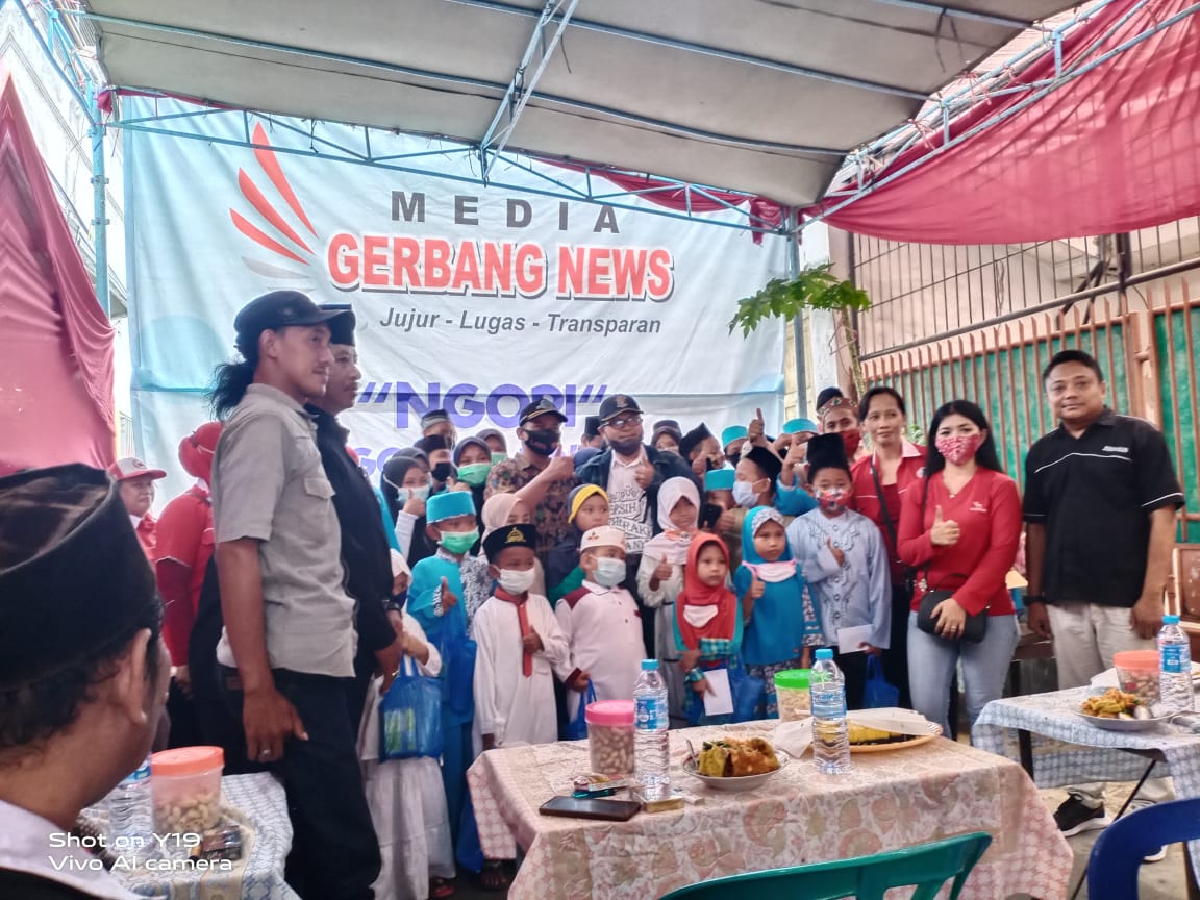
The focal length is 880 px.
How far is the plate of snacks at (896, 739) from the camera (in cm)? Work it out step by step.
Edges: (850, 737), (940, 736)
True size ≈ 23.8 cm
Size in pixels = √((940 - 850)² + (737 - 736)²) = 90 px
Distance = focal length × true size / size in pixels = 880 × 23.8 / 90 = 232.7 cm
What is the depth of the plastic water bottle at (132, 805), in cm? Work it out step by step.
Edges: (147, 757), (131, 866)
True size ≈ 22.8 cm
Size in pixels = √((147 - 131)² + (866 - 757)²) = 110 px
Distance = focal length × true size / size in pixels = 880 × 22.8 / 110 = 182.4 cm
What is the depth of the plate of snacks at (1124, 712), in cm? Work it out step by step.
Edges: (1083, 700), (1162, 726)
True size ≈ 22.7 cm
Size in pixels = √((1162 - 1083)² + (726 - 700)²) = 83 px
Distance = focal length × true size / size in pixels = 880 × 22.7 / 83 = 240.7 cm
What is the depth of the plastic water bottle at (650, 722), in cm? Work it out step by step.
Edges: (652, 659), (652, 801)
True size ≈ 33.2 cm
Size in pixels = 801 - 659 = 142 px
Distance = focal length × true size / size in pixels = 880 × 33.2 / 142 = 205.7 cm
